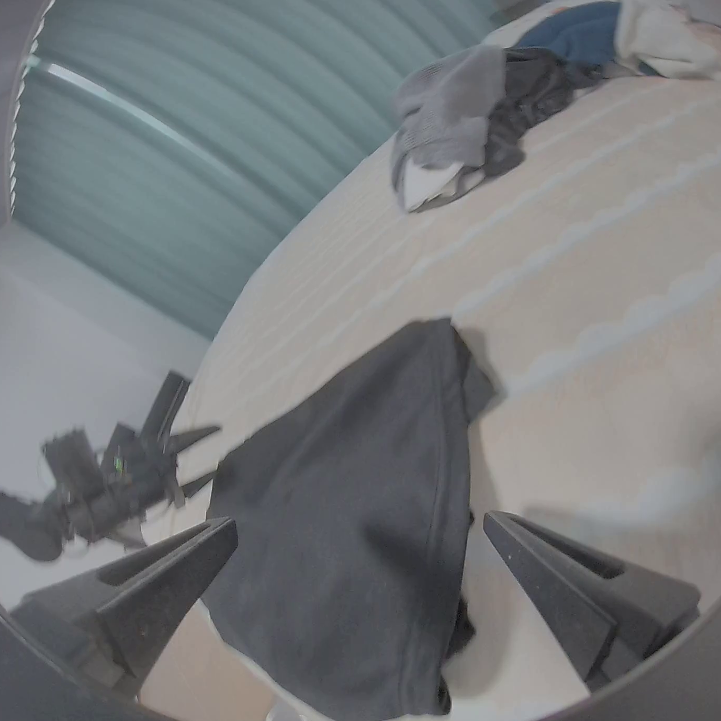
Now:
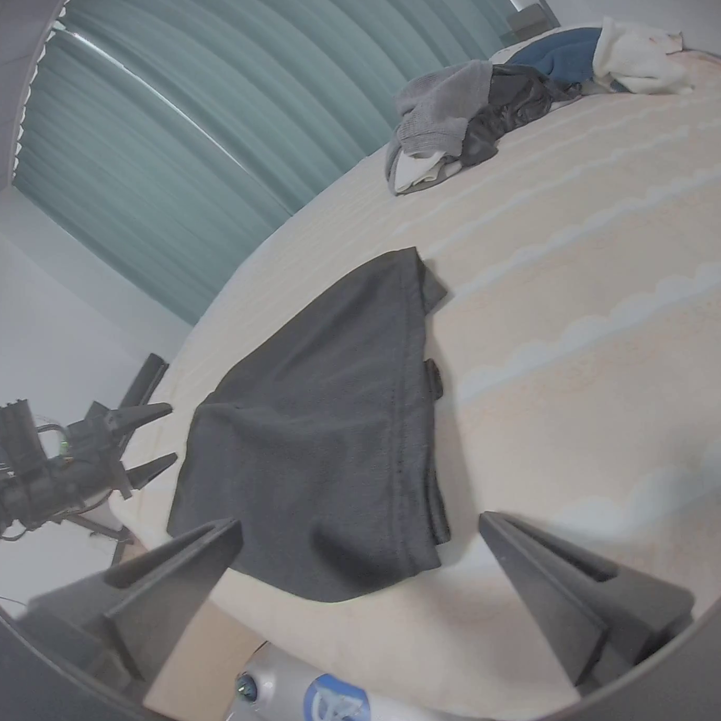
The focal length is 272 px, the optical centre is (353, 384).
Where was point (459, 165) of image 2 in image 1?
[481, 175]
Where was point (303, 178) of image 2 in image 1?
[303, 185]
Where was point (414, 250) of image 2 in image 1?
[447, 321]
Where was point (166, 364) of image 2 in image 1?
[186, 382]
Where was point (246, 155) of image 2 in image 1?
[243, 167]
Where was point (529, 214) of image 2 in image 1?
[590, 265]
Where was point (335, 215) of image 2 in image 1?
[341, 231]
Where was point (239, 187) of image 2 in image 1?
[240, 200]
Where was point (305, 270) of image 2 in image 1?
[314, 305]
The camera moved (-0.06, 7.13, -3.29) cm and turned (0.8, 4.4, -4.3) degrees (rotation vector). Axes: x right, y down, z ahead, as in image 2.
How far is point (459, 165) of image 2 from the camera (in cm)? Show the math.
In image 1: (481, 175)
Lens distortion: too large to triangulate
Depth ≈ 27.4 cm
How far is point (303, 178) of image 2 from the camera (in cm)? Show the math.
In image 1: (303, 185)
Lens distortion: too large to triangulate
Depth ≈ 133.4 cm
